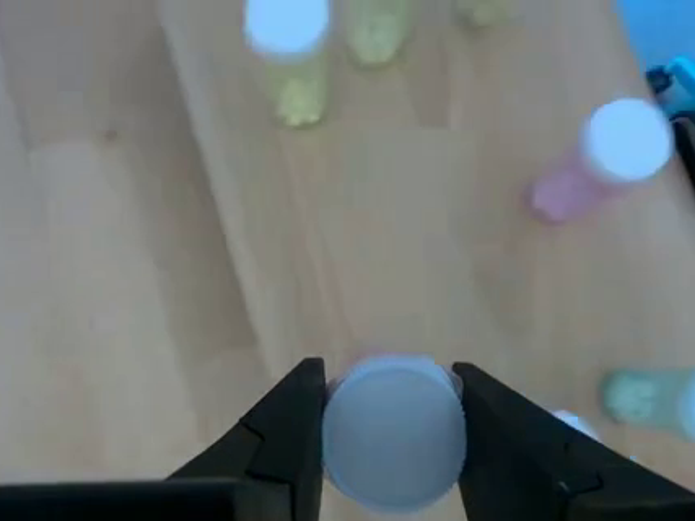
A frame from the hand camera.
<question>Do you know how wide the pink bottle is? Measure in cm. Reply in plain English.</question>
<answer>Around 2.4 cm, I'd say.</answer>
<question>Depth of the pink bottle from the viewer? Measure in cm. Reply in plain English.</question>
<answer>Looks like 16.3 cm.</answer>
